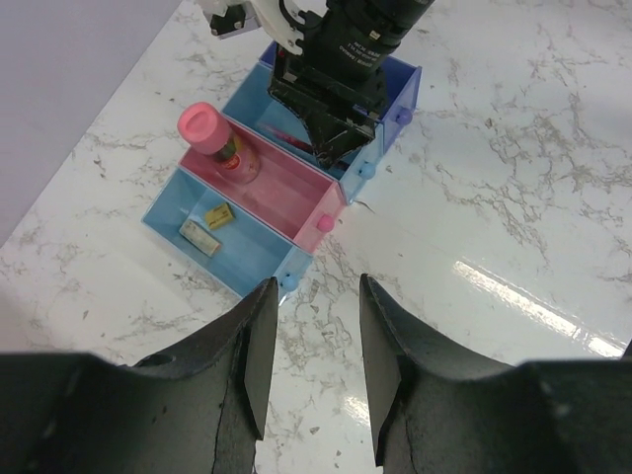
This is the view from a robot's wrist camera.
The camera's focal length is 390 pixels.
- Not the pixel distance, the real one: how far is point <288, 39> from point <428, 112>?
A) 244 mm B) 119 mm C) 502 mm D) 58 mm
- A
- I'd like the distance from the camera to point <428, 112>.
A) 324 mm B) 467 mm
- B
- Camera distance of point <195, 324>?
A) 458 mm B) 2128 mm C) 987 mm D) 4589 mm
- A
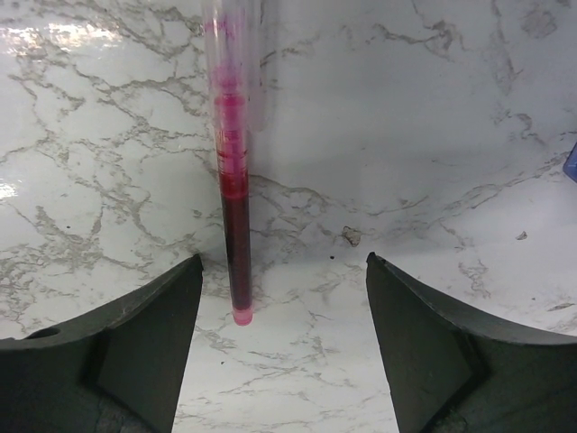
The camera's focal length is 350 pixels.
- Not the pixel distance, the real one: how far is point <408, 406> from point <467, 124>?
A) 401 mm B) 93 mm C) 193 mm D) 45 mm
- B
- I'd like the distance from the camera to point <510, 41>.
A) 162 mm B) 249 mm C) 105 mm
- C
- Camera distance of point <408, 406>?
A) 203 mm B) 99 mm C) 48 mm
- B
